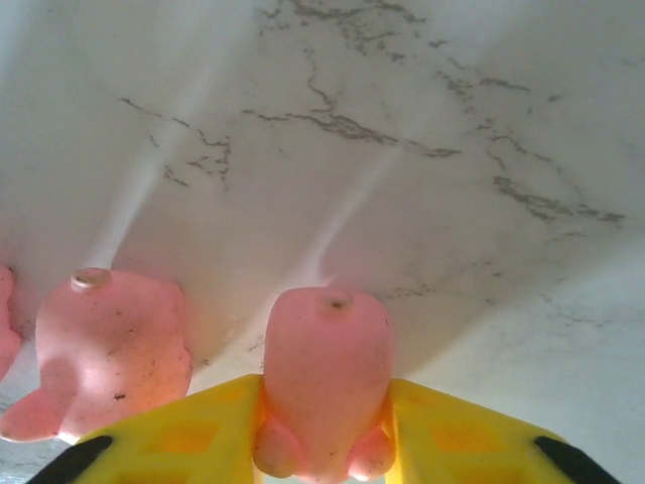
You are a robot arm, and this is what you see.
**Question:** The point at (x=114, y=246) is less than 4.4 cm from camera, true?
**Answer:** no

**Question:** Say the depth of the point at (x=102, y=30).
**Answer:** 8.5 cm

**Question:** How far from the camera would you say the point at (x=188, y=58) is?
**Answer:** 8.5 cm

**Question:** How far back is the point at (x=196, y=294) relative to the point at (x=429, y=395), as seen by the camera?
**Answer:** 2.1 cm

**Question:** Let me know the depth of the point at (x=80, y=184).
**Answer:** 9.5 cm

